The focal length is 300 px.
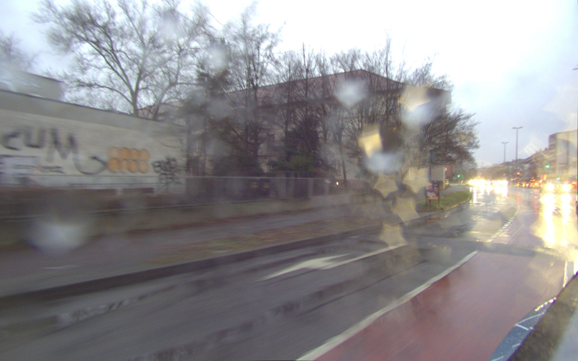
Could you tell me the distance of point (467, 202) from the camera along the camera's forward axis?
63.5ft

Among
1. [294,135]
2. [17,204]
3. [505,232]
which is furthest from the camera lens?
[294,135]

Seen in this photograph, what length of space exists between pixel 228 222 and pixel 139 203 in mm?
2494

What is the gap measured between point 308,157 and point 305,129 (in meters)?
2.87

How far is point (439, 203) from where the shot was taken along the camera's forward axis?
656 inches

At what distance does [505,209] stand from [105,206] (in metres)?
17.2

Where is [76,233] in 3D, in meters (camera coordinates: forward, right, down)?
(6.36, -4.44, 1.15)

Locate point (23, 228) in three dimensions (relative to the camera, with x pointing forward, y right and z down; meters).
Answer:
(5.69, -4.99, 0.94)

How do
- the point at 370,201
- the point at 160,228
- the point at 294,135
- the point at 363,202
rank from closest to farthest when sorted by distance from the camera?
the point at 160,228 < the point at 363,202 < the point at 370,201 < the point at 294,135

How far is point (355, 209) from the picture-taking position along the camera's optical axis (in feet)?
43.5

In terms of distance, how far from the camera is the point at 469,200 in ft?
74.2

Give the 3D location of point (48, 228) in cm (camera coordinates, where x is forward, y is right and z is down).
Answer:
(599, -474, 100)

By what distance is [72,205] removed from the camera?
6.79 metres

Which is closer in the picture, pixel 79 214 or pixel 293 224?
pixel 79 214

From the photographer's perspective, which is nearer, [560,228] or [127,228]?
[127,228]

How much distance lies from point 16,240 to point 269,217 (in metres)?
6.36

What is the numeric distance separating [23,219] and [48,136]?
40.5ft

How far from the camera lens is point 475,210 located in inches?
572

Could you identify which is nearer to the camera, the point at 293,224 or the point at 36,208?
the point at 36,208

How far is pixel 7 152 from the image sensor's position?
13.9 meters

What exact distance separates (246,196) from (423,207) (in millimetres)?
9171

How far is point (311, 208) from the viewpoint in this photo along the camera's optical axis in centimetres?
1269

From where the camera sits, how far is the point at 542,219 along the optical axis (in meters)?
10.8
